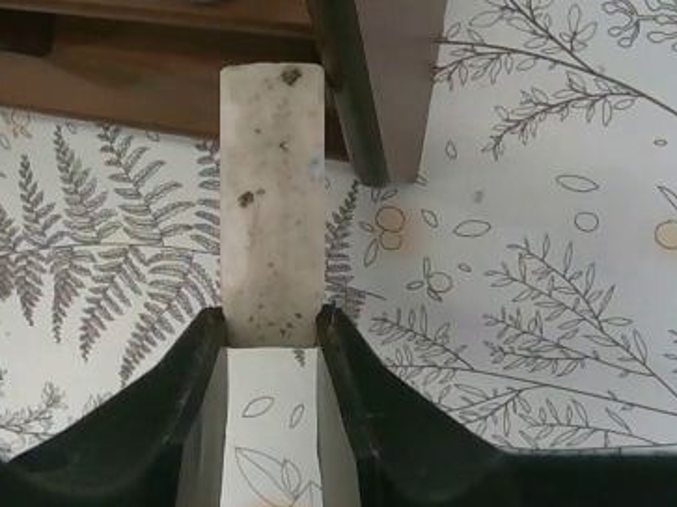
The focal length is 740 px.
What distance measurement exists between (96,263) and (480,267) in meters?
0.131

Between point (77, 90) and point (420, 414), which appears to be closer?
point (420, 414)

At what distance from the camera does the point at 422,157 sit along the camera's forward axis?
0.224 meters

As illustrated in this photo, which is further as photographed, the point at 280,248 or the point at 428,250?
the point at 428,250

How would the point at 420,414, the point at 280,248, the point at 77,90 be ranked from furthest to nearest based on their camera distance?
1. the point at 77,90
2. the point at 280,248
3. the point at 420,414

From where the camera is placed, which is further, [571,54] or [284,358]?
[284,358]

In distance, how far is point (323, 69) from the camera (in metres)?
0.139

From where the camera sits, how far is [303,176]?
141 millimetres

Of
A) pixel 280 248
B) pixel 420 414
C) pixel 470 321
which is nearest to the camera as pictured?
pixel 420 414

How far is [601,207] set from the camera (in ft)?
0.699

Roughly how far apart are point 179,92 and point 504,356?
0.121m

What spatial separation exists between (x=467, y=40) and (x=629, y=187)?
0.205 ft

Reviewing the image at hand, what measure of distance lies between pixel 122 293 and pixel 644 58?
0.589 feet

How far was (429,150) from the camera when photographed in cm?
22.3

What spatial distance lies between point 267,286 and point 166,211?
0.371ft

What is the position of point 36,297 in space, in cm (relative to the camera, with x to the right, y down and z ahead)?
(-11.1, 1.6, 26.1)

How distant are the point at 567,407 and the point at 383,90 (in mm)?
117

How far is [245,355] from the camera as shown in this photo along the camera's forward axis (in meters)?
0.242

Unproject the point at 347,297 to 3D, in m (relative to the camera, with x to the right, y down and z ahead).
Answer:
(0.003, 0.014, 0.233)

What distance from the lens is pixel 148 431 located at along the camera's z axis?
91mm

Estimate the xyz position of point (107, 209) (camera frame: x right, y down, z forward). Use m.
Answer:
(-0.081, -0.015, 0.251)

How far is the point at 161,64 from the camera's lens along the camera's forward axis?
193mm

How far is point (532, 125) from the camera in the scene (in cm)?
21.6
